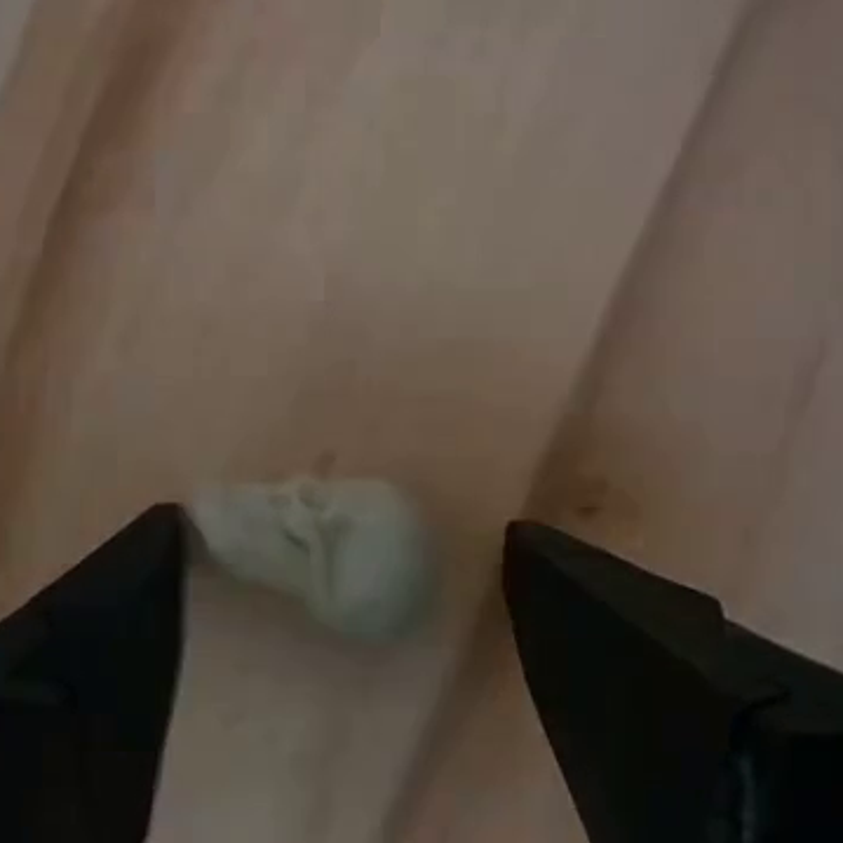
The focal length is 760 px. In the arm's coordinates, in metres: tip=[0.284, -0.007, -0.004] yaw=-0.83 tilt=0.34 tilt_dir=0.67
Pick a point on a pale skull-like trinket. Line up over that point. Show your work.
Pale skull-like trinket: pixel (318, 552)
Where the gripper would land: (381, 562)
Gap right in the image: about -0.009 m
Gap up in the image: about 0.002 m
Image right, in the arm's axes = (cos(yaw), sin(yaw)) = (cos(-0.83), sin(-0.83)) = (0.675, -0.738)
Image up, in the arm's axes = (-sin(yaw), cos(yaw)) = (0.738, 0.675)
Move = gap right * image right + gap up * image up = -0.009 * (0.675, -0.738) + 0.002 * (0.738, 0.675) = (-0.005, 0.008) m
Goal = tip + move = (0.284, -0.007) + (-0.005, 0.008) = (0.279, 0.001) m
Length of the move = sqrt((-0.005)^2 + 0.008^2) = 0.009 m
Lined up to begin with (within 0.02 m)? 0.009 < 0.02, so yes
